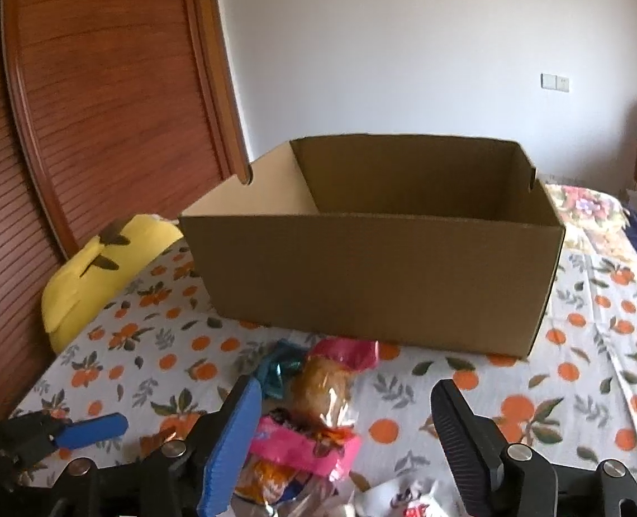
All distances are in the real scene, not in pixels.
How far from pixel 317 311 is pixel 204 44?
117.8 centimetres

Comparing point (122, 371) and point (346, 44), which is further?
point (346, 44)

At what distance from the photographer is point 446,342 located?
10.09 inches

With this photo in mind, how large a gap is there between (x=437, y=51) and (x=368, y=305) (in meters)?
1.835

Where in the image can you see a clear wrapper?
(324, 387)

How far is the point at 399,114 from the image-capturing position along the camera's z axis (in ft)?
5.989

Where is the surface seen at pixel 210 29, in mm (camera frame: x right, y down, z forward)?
(-680, -1419, 1707)

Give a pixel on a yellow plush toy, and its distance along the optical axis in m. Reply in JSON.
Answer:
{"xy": [98, 270], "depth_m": 0.618}

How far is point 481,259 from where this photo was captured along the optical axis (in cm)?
20.4

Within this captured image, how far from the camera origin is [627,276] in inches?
11.21

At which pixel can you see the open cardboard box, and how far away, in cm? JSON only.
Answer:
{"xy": [383, 259], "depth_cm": 23.1}

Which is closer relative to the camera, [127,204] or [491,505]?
[491,505]

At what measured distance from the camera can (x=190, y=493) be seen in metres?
0.058

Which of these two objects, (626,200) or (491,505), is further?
(626,200)

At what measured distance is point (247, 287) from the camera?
0.302m

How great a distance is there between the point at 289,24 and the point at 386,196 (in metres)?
1.871

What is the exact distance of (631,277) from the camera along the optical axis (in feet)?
0.923

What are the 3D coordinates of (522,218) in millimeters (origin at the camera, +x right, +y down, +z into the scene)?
(181, -40, 269)

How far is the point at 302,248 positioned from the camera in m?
0.251

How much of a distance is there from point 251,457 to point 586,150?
7.061 ft

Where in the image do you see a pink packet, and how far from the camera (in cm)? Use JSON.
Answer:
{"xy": [305, 449], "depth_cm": 18.2}
